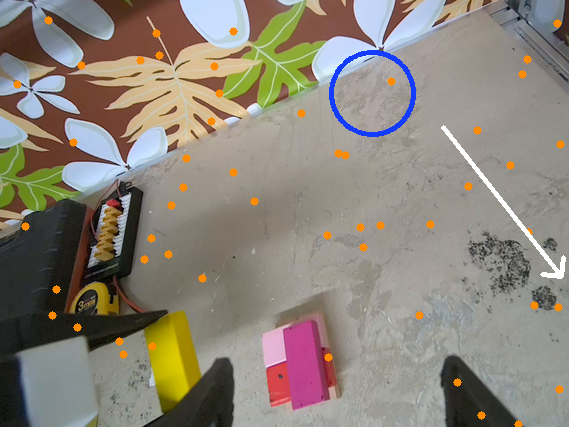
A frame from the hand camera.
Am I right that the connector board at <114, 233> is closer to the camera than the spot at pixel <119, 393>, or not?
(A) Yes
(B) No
B

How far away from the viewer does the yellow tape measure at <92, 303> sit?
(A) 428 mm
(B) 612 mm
A

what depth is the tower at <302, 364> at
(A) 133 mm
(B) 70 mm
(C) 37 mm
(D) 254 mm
D

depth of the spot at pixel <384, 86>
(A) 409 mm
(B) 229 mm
A

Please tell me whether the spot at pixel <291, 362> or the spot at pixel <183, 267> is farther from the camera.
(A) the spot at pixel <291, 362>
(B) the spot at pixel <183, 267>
B

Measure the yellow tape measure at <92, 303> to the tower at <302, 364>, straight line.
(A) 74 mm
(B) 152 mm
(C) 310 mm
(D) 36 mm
C

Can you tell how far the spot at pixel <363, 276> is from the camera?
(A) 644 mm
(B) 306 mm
B

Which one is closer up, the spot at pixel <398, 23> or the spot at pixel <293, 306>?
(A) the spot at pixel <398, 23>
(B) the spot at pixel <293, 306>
B

